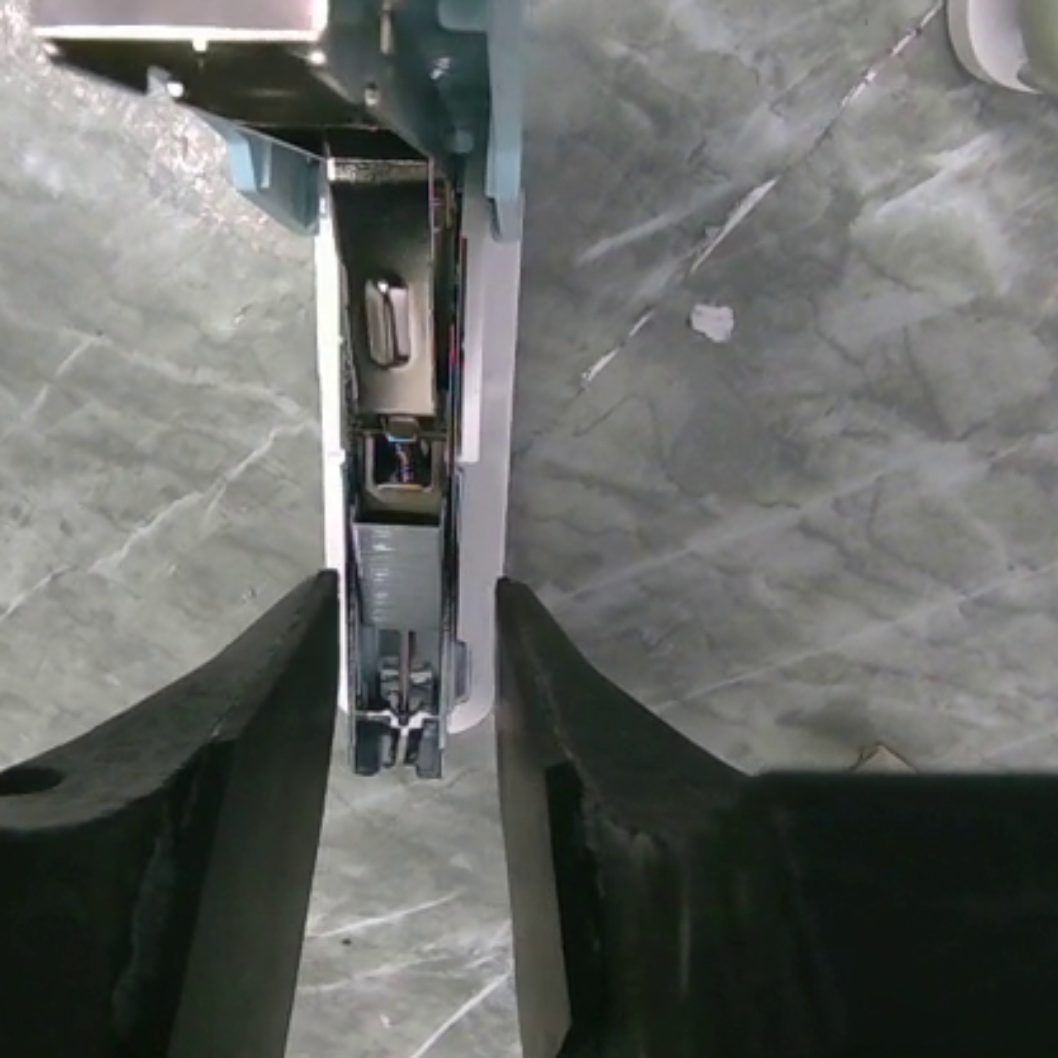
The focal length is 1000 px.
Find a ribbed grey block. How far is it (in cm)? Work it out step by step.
Position in the image: (397, 556)
Endpoints: (359, 575), (440, 575)
Size in pixels = 440 - 359 = 81 px
Real size: about 1.2 cm
Depth = focal length * real size / size in pixels = 1000 * 1.2 / 81 = 14.8 cm
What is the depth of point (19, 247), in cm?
15.7
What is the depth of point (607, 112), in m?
0.142
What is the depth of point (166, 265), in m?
0.157
